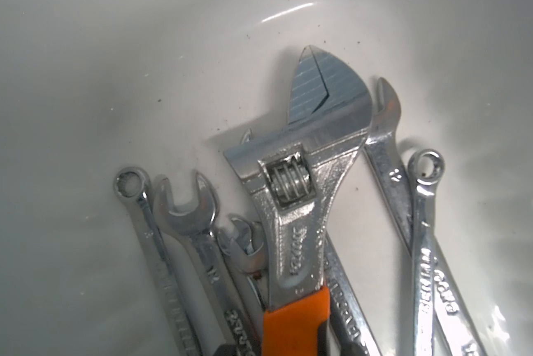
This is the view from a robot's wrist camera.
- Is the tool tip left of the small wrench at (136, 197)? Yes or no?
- no
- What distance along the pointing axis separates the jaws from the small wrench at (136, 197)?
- around 0.040 m
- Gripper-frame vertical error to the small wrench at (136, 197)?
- up by 0.033 m
